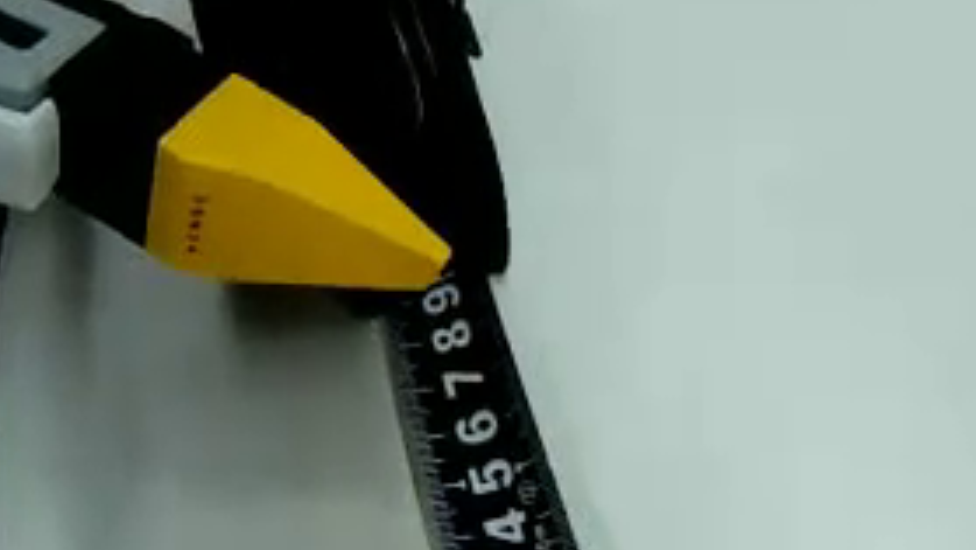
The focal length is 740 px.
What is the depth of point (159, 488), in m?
0.148
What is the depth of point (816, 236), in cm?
16.4
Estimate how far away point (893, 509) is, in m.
0.137
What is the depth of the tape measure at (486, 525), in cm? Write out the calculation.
Physical span ≈ 2.2 cm
Edge pixels: (431, 545), (559, 500)
Apparent span = √((559 − 431)² + (545 − 500)²) = 136 px
Depth = focal length × physical span ÷ apparent span = 740 × 2.2 ÷ 136 = 12.0 cm
